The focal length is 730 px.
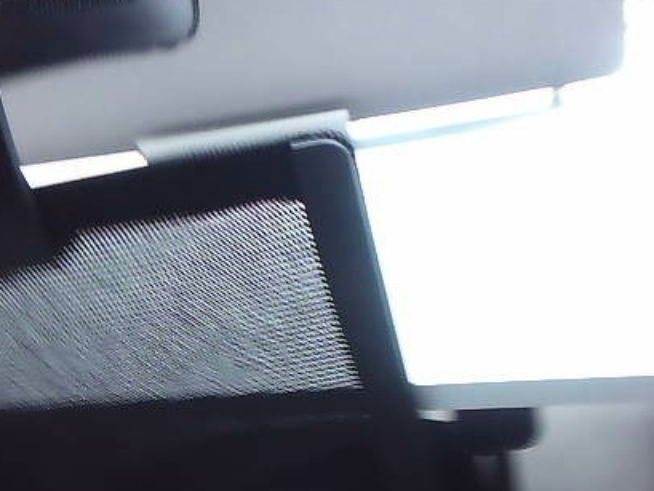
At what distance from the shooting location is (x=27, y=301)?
0.455 meters

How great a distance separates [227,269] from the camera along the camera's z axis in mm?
428

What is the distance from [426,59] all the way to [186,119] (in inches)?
16.40

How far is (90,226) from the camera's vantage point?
396 millimetres

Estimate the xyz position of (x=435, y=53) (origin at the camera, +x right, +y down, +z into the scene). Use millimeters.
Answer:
(165, -290, 1102)

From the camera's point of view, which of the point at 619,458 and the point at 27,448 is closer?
the point at 27,448

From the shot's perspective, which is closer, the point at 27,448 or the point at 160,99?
the point at 27,448

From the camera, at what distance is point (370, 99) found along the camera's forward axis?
45.64 inches

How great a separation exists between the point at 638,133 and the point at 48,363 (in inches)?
28.86

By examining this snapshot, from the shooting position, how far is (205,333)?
461mm

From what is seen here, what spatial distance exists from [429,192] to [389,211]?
0.061 metres

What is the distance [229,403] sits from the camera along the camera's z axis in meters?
0.494

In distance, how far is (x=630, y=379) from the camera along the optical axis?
497mm

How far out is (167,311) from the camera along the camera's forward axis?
1.484ft

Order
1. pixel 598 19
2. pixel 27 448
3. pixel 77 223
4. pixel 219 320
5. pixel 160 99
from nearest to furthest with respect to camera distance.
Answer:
pixel 77 223, pixel 219 320, pixel 27 448, pixel 598 19, pixel 160 99

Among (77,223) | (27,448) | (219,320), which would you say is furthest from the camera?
(27,448)

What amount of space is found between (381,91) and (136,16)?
789 millimetres

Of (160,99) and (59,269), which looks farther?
(160,99)

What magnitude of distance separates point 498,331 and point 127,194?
0.321 metres

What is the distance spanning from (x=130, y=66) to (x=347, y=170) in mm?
926

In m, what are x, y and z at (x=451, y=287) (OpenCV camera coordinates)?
(0.113, 0.038, 0.657)

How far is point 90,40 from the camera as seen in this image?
38.3 centimetres

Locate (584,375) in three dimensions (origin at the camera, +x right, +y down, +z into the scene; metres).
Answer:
(0.180, 0.091, 0.505)
